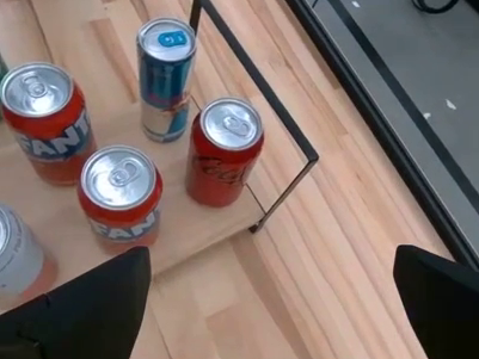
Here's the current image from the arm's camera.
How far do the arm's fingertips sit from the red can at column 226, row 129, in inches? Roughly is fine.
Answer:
9in from the fingertips.
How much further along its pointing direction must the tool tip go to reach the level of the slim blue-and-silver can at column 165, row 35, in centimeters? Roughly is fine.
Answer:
About 28cm along the axis.
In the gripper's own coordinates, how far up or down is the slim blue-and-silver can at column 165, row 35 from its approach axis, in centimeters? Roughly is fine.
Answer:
The up/down move of the end effector in its own frame that lines it up with the slim blue-and-silver can at column 165, row 35 is 7cm up.
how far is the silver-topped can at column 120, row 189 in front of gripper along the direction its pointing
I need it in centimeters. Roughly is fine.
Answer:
The silver-topped can at column 120, row 189: 18cm.
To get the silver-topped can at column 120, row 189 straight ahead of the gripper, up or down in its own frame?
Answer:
In gripper coordinates, the vertical direction toward the silver-topped can at column 120, row 189 is down.
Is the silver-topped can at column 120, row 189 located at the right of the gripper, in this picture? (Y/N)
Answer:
N.
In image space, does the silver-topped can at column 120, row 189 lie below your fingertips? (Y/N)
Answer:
N.
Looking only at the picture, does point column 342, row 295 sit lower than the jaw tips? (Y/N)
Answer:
Y.
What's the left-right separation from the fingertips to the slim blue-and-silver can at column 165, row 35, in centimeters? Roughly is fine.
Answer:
8cm left to line up with the slim blue-and-silver can at column 165, row 35.
